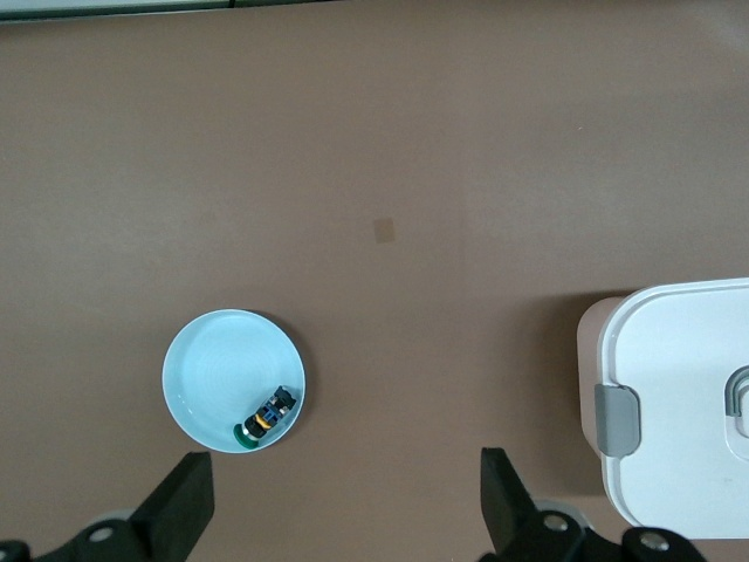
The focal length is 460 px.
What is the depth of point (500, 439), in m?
0.572
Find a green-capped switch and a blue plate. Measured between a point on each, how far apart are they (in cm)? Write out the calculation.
Green-capped switch: pixel (267, 417), depth ≈ 55.0 cm
Blue plate: pixel (217, 375), depth ≈ 58.8 cm
Difference across the image ≈ 8.6 cm
Depth difference = 58.8 - 55.0 = 3.8 cm
Straight-line distance = √(difference across the image² + depth difference²) = √(8.6² + 3.8²) = 9.4 cm
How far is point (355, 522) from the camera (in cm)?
59.0
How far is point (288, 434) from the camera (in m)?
0.589
